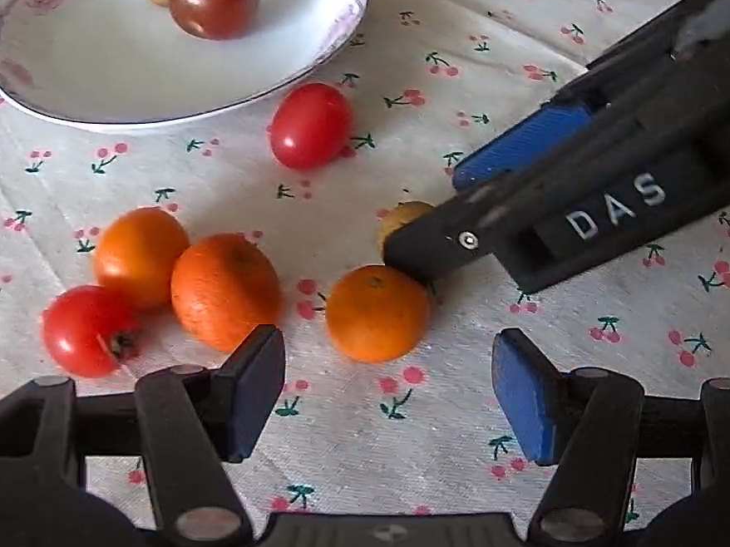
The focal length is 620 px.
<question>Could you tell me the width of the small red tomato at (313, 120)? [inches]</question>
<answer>1.1 in</answer>
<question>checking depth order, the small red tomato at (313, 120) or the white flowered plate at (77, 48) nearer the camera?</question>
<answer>the small red tomato</answer>
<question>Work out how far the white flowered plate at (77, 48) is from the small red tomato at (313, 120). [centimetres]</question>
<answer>13.2 cm</answer>
